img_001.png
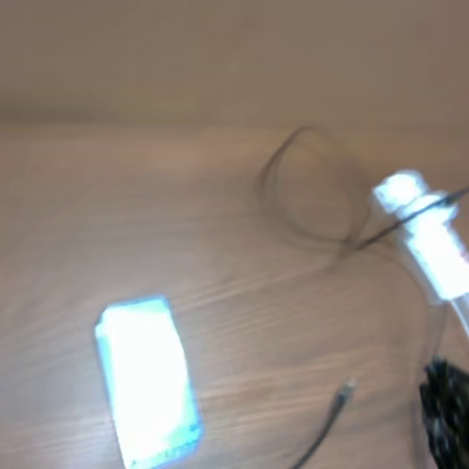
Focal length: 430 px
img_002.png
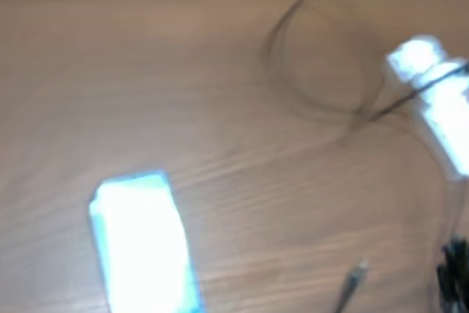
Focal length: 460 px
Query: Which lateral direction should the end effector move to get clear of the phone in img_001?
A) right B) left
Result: A
